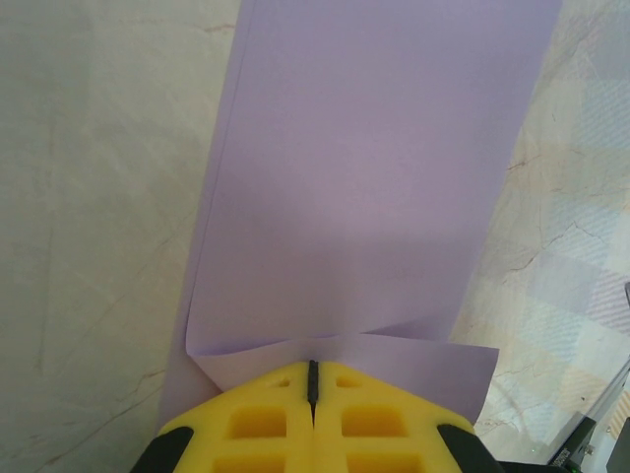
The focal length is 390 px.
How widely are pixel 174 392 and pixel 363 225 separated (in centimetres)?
5.3

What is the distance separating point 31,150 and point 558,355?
0.992 ft

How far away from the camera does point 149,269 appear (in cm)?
6.1

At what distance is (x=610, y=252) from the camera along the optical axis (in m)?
0.265

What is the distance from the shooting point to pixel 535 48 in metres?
0.117

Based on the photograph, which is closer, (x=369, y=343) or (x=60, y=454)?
(x=60, y=454)

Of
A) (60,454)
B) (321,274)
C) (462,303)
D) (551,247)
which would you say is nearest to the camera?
(60,454)

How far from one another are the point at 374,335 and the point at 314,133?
0.058 m

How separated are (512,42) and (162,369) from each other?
0.398ft

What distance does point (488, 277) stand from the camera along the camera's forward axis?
145mm

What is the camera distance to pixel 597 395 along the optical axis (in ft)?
1.410

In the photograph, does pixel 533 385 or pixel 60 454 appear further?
pixel 533 385

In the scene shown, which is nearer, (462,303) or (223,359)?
(223,359)

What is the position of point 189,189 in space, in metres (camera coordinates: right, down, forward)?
(-0.019, -0.008, 0.062)

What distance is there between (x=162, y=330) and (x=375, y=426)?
0.141ft

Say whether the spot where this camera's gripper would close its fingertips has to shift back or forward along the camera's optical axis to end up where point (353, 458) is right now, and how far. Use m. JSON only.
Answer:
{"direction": "back", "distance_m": 0.036}

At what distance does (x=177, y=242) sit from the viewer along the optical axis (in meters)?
0.063

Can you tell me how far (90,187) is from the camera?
53 mm

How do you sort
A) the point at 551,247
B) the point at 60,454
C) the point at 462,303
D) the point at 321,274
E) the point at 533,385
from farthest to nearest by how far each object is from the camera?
the point at 533,385, the point at 551,247, the point at 462,303, the point at 321,274, the point at 60,454

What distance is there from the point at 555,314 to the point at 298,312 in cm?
20.2

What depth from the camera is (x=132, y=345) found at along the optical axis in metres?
0.063

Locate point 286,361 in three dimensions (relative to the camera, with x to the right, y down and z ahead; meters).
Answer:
(-0.005, 0.028, 0.087)

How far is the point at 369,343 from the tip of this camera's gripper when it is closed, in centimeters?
2.1

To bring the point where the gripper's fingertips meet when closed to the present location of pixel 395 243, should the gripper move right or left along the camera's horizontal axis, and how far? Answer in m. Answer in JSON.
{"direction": "right", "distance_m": 0.022}

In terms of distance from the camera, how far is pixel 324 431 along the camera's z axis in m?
0.062

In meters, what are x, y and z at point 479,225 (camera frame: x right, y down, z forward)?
(0.057, -0.004, 0.128)

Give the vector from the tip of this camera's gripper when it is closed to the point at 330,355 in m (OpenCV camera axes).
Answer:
(0.004, -0.006, 0.004)
